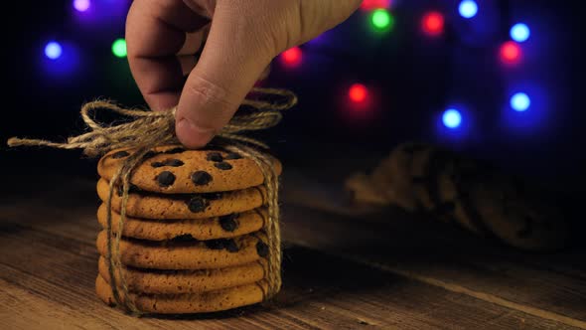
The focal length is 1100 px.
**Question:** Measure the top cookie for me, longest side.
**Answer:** 7.0 cm.

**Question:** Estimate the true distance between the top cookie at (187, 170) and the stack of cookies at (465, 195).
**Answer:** 20.1 cm.

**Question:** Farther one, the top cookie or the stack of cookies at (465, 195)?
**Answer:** The stack of cookies.

